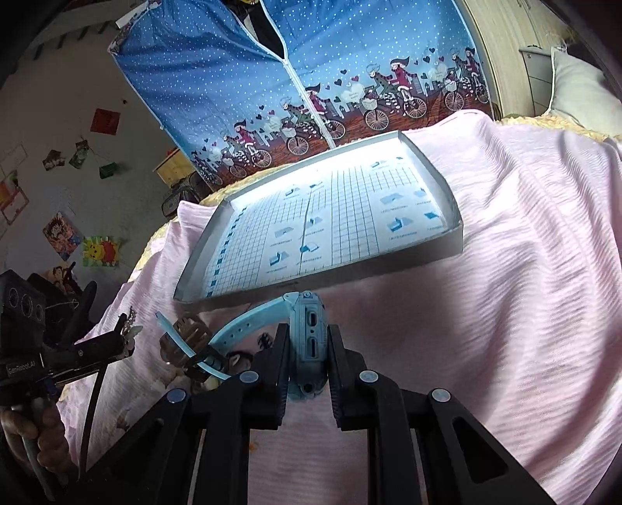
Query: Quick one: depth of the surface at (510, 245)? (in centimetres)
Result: 15.1cm.
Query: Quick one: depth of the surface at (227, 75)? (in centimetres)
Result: 72.7cm.
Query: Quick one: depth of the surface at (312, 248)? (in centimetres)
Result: 27.3cm.
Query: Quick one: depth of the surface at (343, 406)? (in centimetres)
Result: 6.5cm.
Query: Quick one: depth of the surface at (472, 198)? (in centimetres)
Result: 20.2cm.
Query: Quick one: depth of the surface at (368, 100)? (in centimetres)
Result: 73.1cm.
